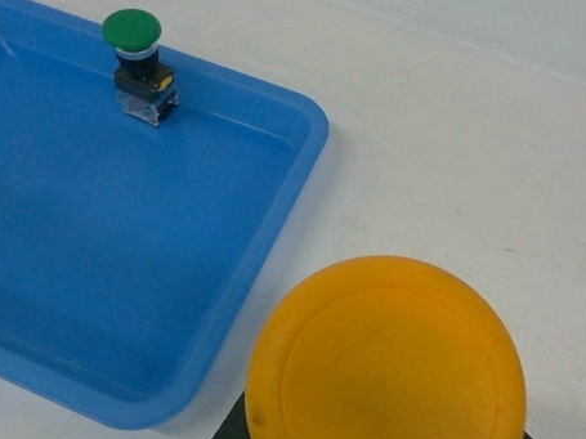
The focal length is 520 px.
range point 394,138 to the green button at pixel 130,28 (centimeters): 21.0
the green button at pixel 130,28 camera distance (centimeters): 35.3
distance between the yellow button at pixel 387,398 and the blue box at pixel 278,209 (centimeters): 27.1
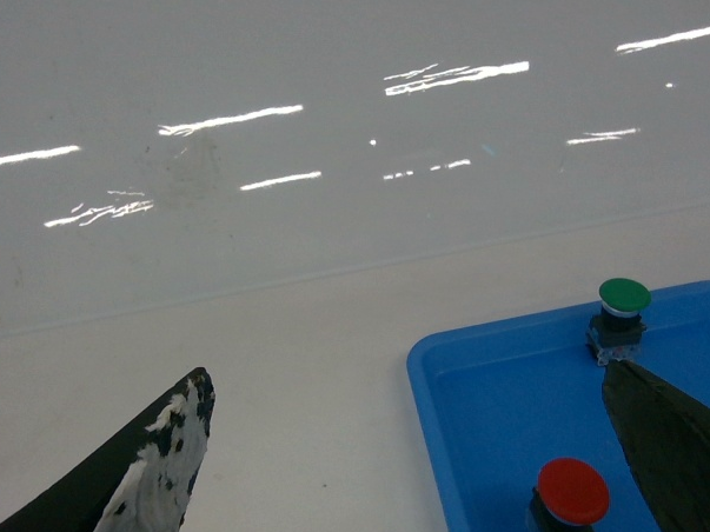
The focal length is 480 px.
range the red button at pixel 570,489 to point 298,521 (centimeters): 20.1
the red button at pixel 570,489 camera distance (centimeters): 26.4
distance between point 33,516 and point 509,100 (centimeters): 60.6
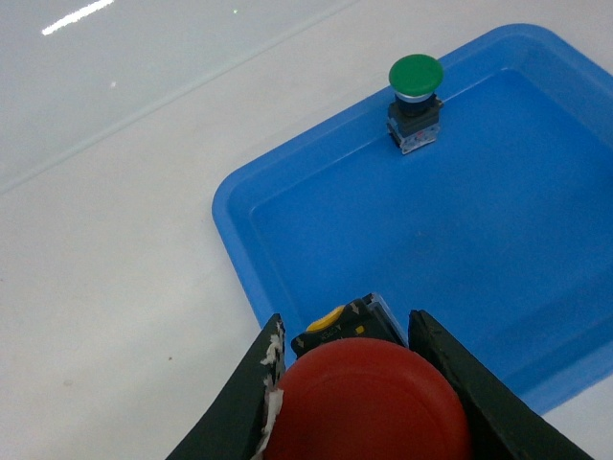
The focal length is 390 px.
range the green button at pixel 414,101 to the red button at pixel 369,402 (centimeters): 26.0
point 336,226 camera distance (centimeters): 32.9
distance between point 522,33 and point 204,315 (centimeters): 36.8
